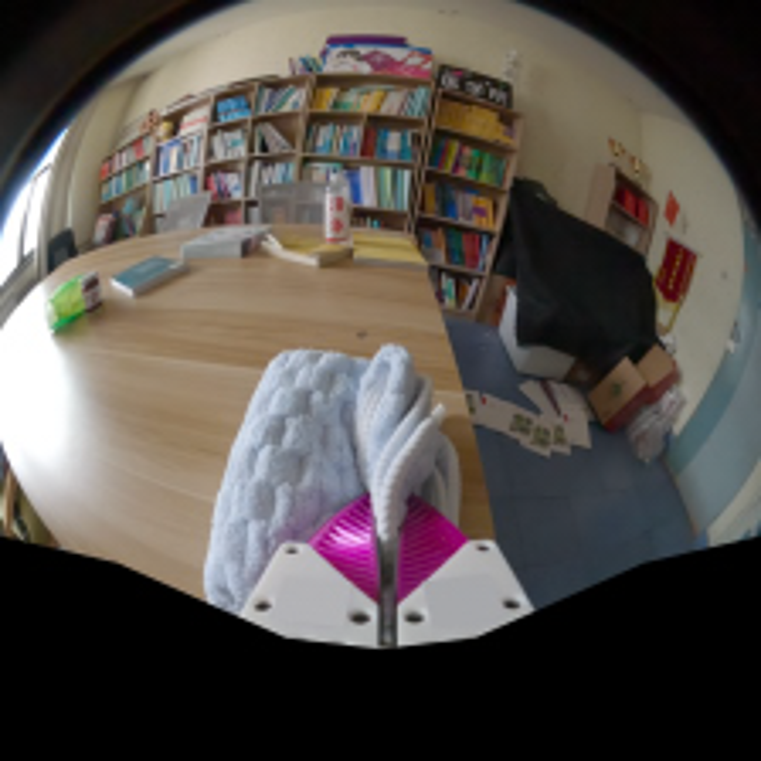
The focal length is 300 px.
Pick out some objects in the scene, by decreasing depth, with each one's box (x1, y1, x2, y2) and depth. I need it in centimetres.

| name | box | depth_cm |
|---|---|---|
| wooden bookshelf | [299, 71, 435, 231] | 185.6 |
| wooden bookshelf | [163, 75, 313, 228] | 177.2 |
| yellow book | [472, 197, 493, 228] | 173.7 |
| black cloth | [493, 180, 659, 374] | 147.5 |
| brown cardboard box | [588, 357, 649, 431] | 126.5 |
| yellow book | [353, 231, 428, 272] | 73.9 |
| yellow book | [262, 234, 353, 268] | 67.6 |
| white bottle | [326, 170, 350, 245] | 66.1 |
| teal book | [112, 258, 187, 296] | 52.3 |

